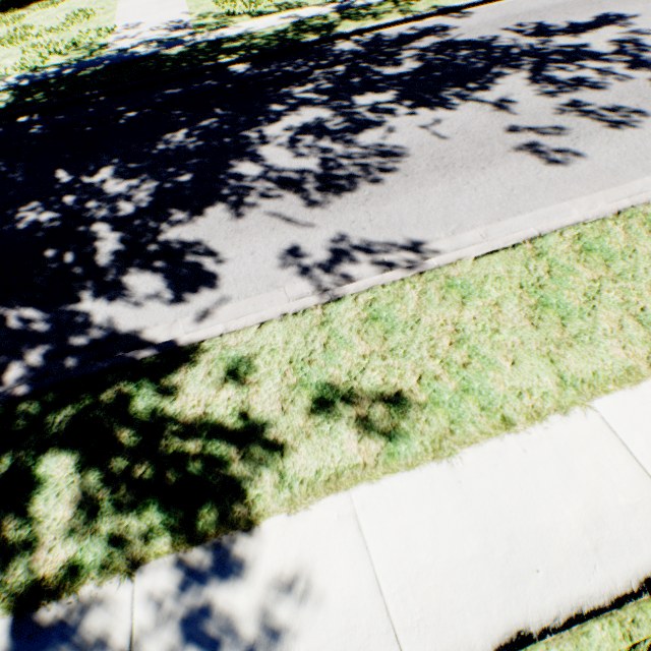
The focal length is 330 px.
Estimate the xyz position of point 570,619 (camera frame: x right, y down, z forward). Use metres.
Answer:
(1.59, 1.91, 2.11)

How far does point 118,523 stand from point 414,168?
19.2ft

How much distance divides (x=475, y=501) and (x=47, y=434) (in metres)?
4.00

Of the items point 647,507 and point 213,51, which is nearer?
point 647,507

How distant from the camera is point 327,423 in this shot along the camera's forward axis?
9.82 feet

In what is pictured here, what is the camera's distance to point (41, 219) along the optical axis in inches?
221

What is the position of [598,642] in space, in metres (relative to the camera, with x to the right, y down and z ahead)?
(1.71, 1.98, 2.04)

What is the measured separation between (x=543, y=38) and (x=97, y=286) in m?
10.9

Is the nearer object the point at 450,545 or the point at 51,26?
the point at 450,545

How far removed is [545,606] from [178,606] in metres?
2.54

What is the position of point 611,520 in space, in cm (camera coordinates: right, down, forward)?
(209, 142, 238)

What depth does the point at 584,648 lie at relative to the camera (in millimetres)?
2029

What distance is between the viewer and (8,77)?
33.2ft

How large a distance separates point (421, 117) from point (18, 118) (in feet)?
33.1

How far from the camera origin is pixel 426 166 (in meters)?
5.28

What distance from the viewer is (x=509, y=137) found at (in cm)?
549

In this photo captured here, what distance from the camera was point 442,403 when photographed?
2986 millimetres

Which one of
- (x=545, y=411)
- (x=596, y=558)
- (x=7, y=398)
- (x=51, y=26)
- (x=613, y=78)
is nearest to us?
(x=596, y=558)

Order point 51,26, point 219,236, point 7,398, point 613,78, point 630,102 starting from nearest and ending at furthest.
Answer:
point 7,398 < point 219,236 < point 630,102 < point 613,78 < point 51,26

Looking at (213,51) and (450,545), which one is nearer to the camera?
(450,545)

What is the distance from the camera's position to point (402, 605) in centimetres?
224

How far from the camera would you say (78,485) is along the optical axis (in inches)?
115

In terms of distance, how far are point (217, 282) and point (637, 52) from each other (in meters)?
9.71
